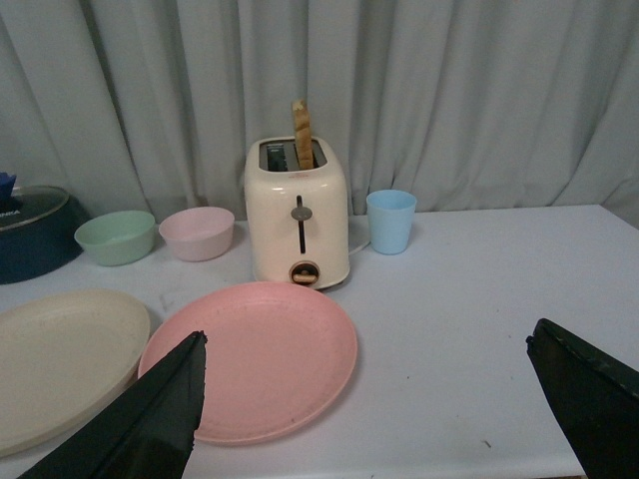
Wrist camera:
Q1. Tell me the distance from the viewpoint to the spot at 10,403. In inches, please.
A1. The depth is 16.0 in.

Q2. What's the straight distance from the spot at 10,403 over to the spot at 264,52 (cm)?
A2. About 53.8 cm, straight-line.

